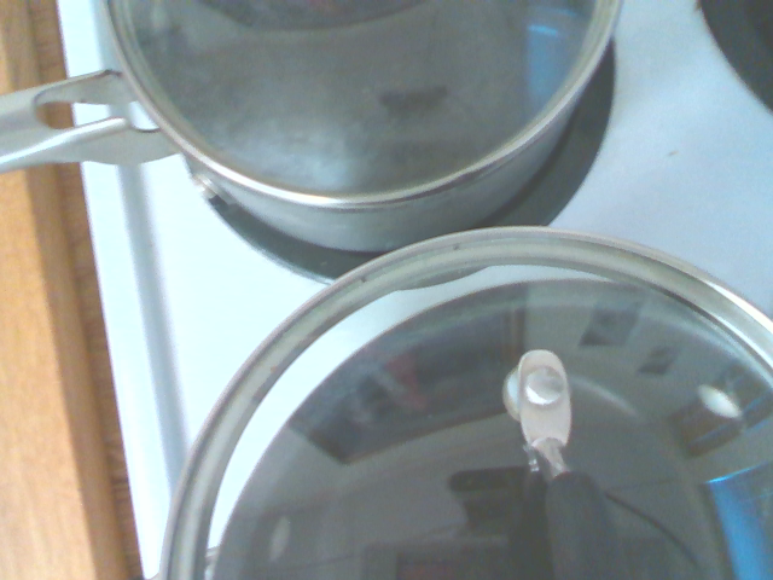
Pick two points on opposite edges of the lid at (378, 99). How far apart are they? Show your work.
Physical size ≈ 13.0 cm
Edges: (143, 99), (573, 99)
Size in pixels = 573 − 143 = 430 px
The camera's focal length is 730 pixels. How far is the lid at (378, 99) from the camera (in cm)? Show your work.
Depth = focal length × physical size ÷ size in pixels = 730 × 13.0 ÷ 430 = 22.1 cm
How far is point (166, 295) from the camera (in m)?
0.318
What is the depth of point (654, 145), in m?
0.318
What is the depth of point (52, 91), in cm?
24.3
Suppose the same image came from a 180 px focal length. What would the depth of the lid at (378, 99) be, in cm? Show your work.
Depth = focal length × physical size ÷ size in pixels = 180 × 13.0 ÷ 430 = 5.4 cm
